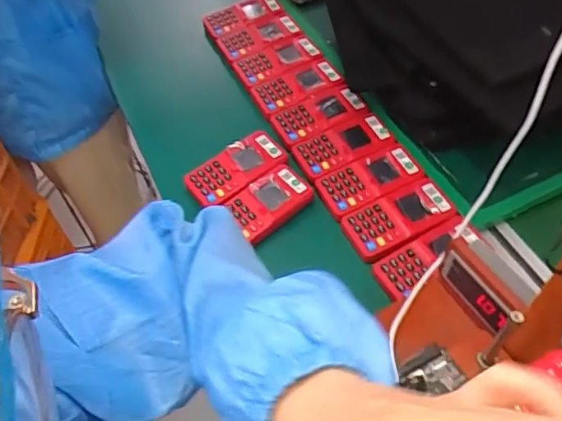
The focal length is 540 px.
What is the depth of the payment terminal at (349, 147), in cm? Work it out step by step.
Edges: (298, 165), (385, 125)
Actual size ≈ 11.8 cm
Size in pixels = √((385 − 298)² + (165 − 125)²) = 96 px
Depth = focal length × actual size ÷ size in pixels = 540 × 11.8 ÷ 96 = 66.4 cm
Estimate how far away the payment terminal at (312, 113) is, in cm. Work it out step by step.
Edges: (275, 132), (358, 95)
Actual size ≈ 12.1 cm
Size in pixels = √((358 − 275)² + (132 − 95)²) = 91 px
Depth = focal length × actual size ÷ size in pixels = 540 × 12.1 ÷ 91 = 71.8 cm
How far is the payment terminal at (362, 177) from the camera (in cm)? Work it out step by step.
Edges: (322, 201), (411, 156)
Actual size ≈ 11.9 cm
Size in pixels = √((411 − 322)² + (201 − 156)²) = 100 px
Depth = focal length × actual size ÷ size in pixels = 540 × 11.9 ÷ 100 = 64.3 cm
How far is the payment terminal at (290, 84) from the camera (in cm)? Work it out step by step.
Edges: (255, 104), (334, 67)
Actual size ≈ 12.0 cm
Size in pixels = √((334 − 255)² + (104 − 67)²) = 87 px
Depth = focal length × actual size ÷ size in pixels = 540 × 12.0 ÷ 87 = 74.5 cm
